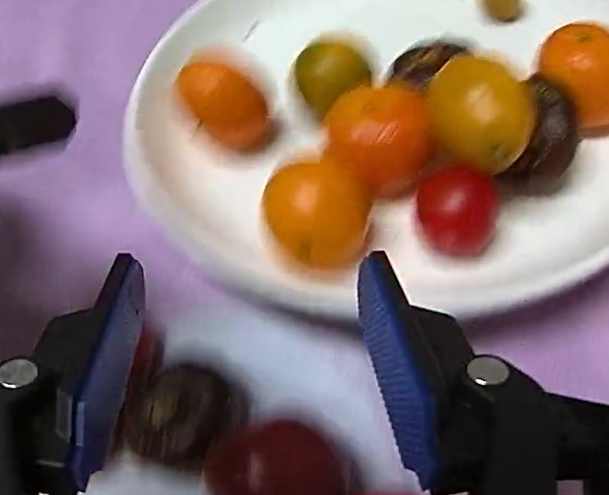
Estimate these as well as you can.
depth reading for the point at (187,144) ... 24.2 centimetres.
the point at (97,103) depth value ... 29.8 centimetres.
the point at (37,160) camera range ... 27.7 centimetres.
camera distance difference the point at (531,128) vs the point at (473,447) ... 9.0 centimetres.
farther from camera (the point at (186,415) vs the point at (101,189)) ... The point at (101,189).
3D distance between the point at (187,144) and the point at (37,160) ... 10.1 centimetres.
